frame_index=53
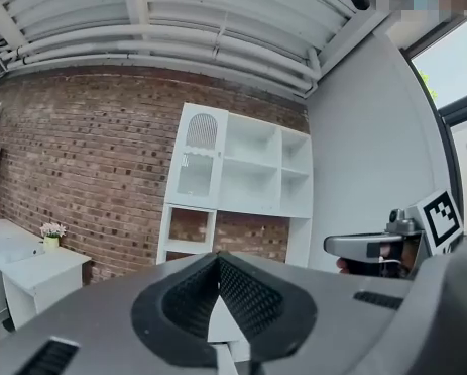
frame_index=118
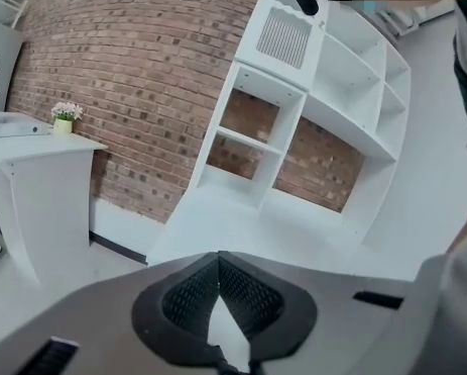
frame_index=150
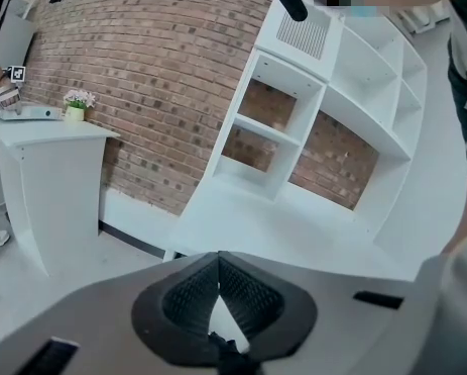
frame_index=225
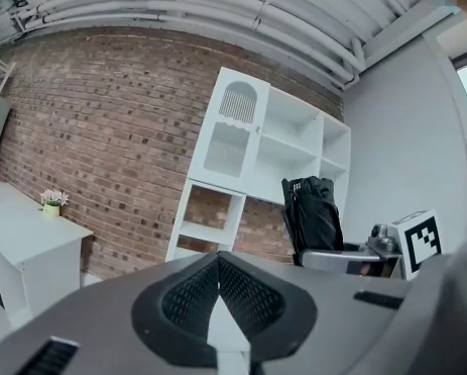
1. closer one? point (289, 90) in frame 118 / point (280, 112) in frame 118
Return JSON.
{"answer": "point (289, 90) in frame 118"}
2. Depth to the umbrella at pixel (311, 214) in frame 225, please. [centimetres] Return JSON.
{"answer_cm": 19.6}
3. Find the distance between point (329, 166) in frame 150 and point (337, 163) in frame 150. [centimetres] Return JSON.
{"answer_cm": 6.4}
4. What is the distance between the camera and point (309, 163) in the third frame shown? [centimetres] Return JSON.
{"answer_cm": 85.5}
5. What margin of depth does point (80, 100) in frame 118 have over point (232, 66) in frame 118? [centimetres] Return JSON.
{"answer_cm": 14.4}
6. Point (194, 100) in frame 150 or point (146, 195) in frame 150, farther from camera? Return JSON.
{"answer": "point (146, 195) in frame 150"}
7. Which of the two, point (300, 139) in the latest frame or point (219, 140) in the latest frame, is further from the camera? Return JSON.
{"answer": "point (300, 139) in the latest frame"}
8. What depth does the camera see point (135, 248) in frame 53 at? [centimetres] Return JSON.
{"answer_cm": 94.4}
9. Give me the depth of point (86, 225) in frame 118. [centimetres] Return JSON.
{"answer_cm": 68.0}
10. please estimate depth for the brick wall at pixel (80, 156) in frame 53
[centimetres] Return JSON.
{"answer_cm": 84.6}
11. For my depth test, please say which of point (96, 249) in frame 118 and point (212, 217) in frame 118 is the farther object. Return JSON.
{"answer": "point (96, 249) in frame 118"}
